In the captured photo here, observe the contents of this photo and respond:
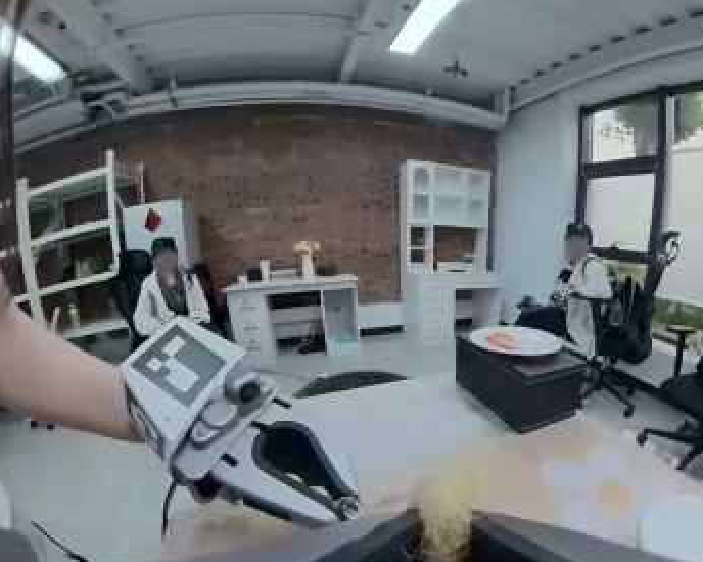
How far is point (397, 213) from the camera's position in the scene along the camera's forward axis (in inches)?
130.68

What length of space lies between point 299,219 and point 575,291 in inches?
99.21

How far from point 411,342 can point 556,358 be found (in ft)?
9.169

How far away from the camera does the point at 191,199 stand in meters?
2.990

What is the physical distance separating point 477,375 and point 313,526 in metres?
0.375

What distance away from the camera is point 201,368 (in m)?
0.225

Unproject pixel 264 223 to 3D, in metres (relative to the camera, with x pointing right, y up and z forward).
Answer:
(-0.831, 0.553, 3.127)

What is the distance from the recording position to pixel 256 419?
0.237 metres

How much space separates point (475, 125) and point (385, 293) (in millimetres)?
2153

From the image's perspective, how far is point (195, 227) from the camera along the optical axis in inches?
113.81

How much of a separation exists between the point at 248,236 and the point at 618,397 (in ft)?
11.247

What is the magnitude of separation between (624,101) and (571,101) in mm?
499

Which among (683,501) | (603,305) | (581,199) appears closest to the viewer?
(683,501)

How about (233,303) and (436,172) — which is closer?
(233,303)

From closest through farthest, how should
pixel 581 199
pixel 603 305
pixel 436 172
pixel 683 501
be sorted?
pixel 683 501
pixel 603 305
pixel 581 199
pixel 436 172

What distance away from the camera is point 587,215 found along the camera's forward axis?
247.6cm

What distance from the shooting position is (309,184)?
3153mm

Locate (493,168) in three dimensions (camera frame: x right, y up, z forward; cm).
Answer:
(158.6, 140.9, 343.5)

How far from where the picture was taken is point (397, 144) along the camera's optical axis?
323.6cm

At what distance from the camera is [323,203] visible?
319.6 cm

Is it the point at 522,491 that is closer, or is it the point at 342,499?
the point at 342,499

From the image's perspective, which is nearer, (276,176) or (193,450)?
(193,450)

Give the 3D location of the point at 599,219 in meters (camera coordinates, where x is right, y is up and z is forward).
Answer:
(2.240, 0.718, 2.342)
